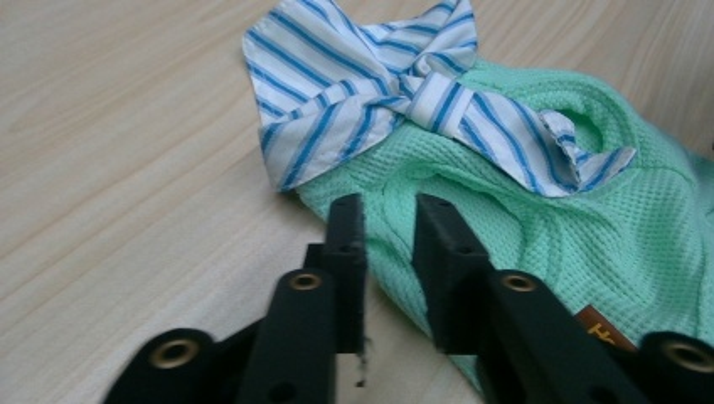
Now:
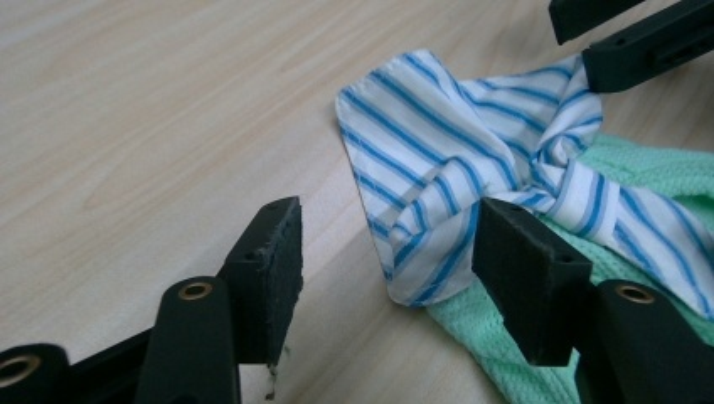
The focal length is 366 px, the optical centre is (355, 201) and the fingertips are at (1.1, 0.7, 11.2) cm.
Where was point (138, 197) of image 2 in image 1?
[61, 122]
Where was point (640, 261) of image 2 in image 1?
[478, 146]
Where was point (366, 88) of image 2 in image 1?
[266, 26]
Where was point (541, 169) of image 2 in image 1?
[405, 80]
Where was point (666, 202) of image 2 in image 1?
[513, 104]
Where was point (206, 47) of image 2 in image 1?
[133, 2]
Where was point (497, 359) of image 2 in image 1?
[373, 238]
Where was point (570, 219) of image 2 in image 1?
[422, 117]
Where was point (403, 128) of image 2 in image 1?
[299, 60]
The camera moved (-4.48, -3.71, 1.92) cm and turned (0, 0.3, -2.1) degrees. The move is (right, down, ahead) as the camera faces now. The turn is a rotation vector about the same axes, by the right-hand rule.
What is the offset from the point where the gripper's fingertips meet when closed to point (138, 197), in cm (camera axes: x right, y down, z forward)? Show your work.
In image 1: (61, 122)
Lens distortion: small
Corrected for the turn = (61, 122) rotated by (0, -0.3, 2.1) degrees = (61, 111)
Disparity in y = 111 − 197 = -86 px
Pixels from centre = 111 − 201 = -90 px
Depth = (focal length × move down − pixels from centre × move ahead) ÷ disparity = (366 × (-3.71) − (-90) × 1.92) ÷ (-86) = (-1357.86 − (-172.8)) ÷ (-86) = -1185.06 ÷ (-86) = 13.8 cm
Right of the camera = (x − centre x) × depth ÷ focal length = (138 − 355) × 13.8 ÷ 366 = -8.2 cm
Down from the camera = (y − centre y) × depth ÷ focal length = (197 − 201) × 13.8 ÷ 366 = -0.2 cm
From the fingertips = (right, down, depth) − fingertips = (-8.2, -0.2, 13.8) − (1.1, 0.7, 11.2) = (-9.3, -0.9, 2.6) cm
Between the fingers? no
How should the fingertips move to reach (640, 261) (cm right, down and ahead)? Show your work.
In image 1: (478, 146)
Lens distortion: small
Corrected for the turn = (478, 146) rotated by (0, -0.3, 2.1) degrees = (478, 151)
Disparity in x = 478 − 640 = -162 px
Pixels from centre = 478 − 355 = 123 px
Depth = (focal length × move right − pixels from centre × move ahead) ÷ disparity = (366 × (-4.48) − 123 × 1.92) ÷ (-162) = (-1639.68 − 236.16) ÷ (-162) = -1875.84 ÷ (-162) = 11.6 cm
Right of the camera ≈ 9.2 cm
Down from the camera ≈ 1.9 cm
From the fingertips = (right, down, depth) − fingertips = (9.2, 1.9, 11.6) − (1.1, 0.7, 11.2) = (8.1, 1.2, 0.4) cm
Between the fingers? no
